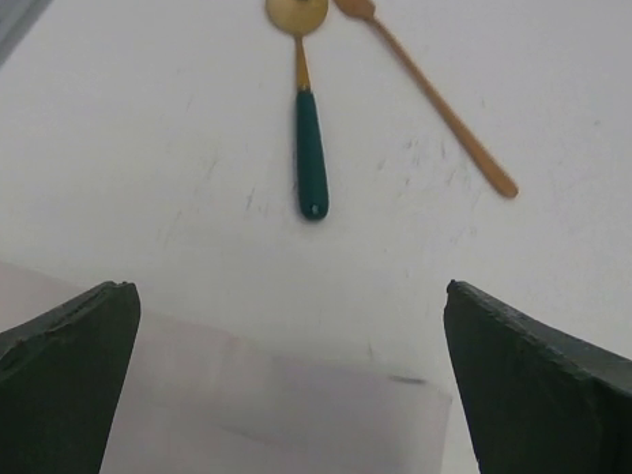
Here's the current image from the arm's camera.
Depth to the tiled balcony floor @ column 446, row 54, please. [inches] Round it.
Not in the image.
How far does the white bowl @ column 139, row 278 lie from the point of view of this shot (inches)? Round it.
White bowl not found.
